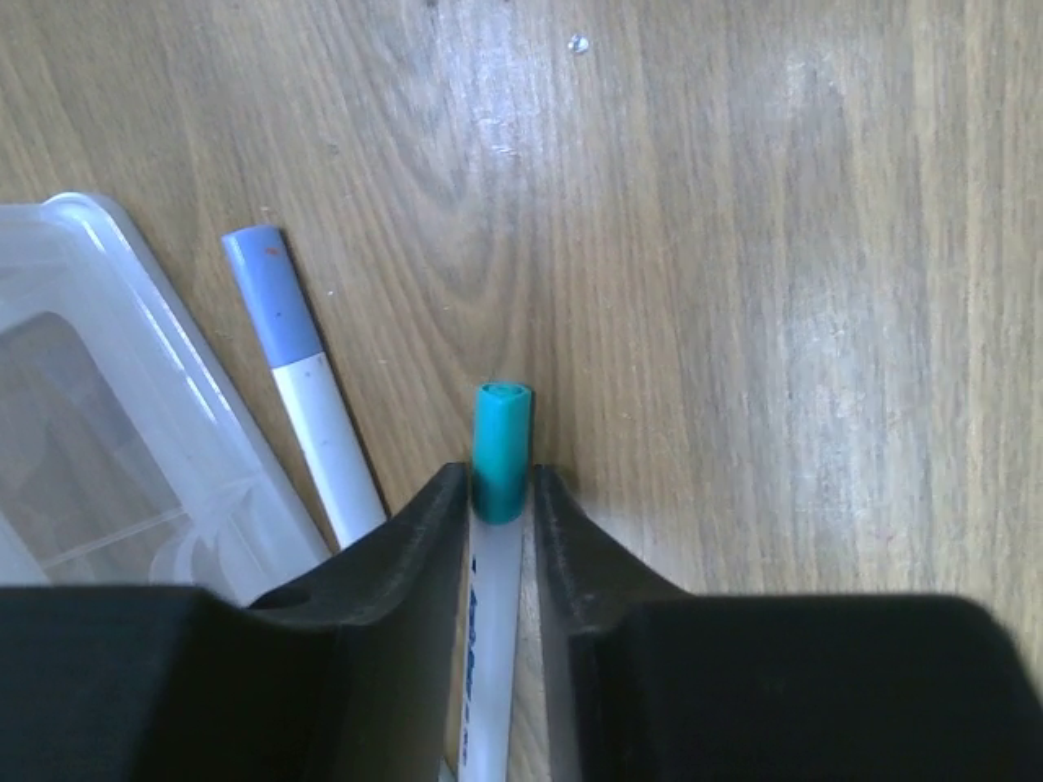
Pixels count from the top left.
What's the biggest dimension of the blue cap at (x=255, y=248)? 3.0 cm
